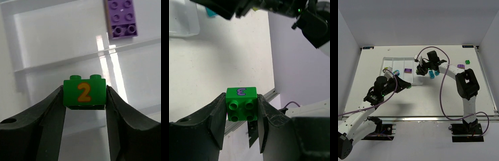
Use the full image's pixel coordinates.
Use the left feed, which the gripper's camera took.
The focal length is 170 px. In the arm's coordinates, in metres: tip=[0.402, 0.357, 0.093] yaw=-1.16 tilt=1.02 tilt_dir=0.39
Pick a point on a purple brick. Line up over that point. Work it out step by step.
Purple brick: at (121, 12)
Spot straight below the gripper: (86, 89)
Offset right in the picture ≈ 0.041 m
Offset up in the picture ≈ 0.094 m
Picture right, in the arm's axes = (cos(yaw), sin(yaw)) = (cos(-1.16), sin(-1.16)) = (0.399, -0.917)
Picture up, in the arm's axes = (-sin(yaw), cos(yaw)) = (0.917, 0.399)
Move = offset right * picture right + offset up * picture up = 0.041 * (0.399, -0.917) + 0.094 * (0.917, 0.399) = (0.103, 0.000) m
Goal = tip + move = (0.402, 0.357) + (0.103, 0.000) = (0.505, 0.357) m
Length of the move = sqrt(0.103^2 + 0.000^2) = 0.103 m
Already lined up (within 0.02 m)? 0.103 >= 0.02, so no
